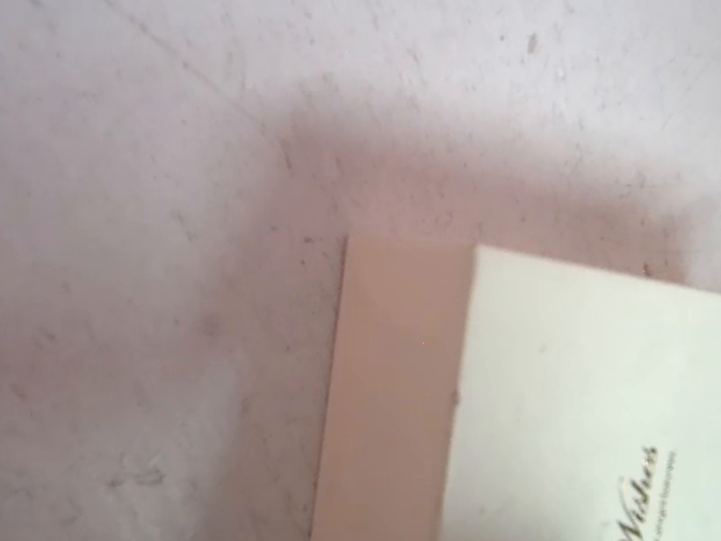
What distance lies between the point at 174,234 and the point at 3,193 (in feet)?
0.07

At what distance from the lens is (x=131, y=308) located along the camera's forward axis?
8.8 cm

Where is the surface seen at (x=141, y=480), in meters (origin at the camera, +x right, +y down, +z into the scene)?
(-0.033, 0.030, 0.091)

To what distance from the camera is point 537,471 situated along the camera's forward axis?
0.08 m

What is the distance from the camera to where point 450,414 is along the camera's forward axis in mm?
75

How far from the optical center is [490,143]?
11.2 centimetres

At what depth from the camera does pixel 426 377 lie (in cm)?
8.0

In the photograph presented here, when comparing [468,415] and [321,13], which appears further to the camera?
[321,13]

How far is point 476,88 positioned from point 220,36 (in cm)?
4.6

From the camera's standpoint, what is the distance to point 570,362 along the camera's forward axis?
0.08m

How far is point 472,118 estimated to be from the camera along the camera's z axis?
0.361ft

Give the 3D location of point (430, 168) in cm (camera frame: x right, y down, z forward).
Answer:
(1.3, -1.7, 10.7)

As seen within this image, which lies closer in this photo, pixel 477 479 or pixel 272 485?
pixel 477 479

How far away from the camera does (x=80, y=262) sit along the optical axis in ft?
0.28

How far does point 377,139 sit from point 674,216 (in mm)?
83

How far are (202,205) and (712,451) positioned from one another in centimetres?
9.7

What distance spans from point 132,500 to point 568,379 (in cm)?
6.8

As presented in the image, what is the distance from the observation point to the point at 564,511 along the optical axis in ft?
0.28

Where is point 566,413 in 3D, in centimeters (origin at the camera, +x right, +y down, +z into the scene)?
(3.1, 2.0, 8.4)

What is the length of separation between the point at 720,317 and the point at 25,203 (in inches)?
4.31

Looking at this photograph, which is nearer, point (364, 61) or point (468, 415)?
point (468, 415)
